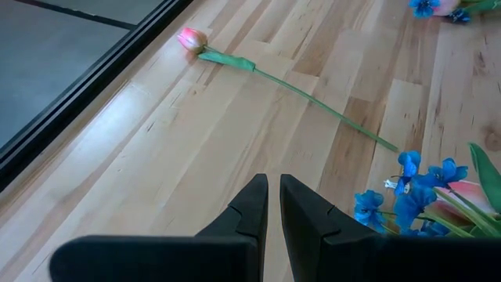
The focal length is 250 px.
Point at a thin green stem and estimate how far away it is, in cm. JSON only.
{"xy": [314, 100], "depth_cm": 31.4}
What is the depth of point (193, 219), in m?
0.249
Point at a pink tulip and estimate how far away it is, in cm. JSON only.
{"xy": [192, 38], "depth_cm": 36.6}
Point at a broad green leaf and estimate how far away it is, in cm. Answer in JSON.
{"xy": [481, 163], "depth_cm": 18.6}
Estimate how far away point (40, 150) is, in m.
0.309
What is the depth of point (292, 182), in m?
0.095
